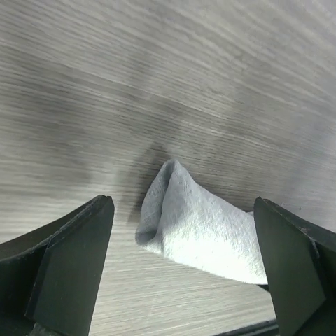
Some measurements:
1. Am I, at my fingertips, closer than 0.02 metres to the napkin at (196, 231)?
nope
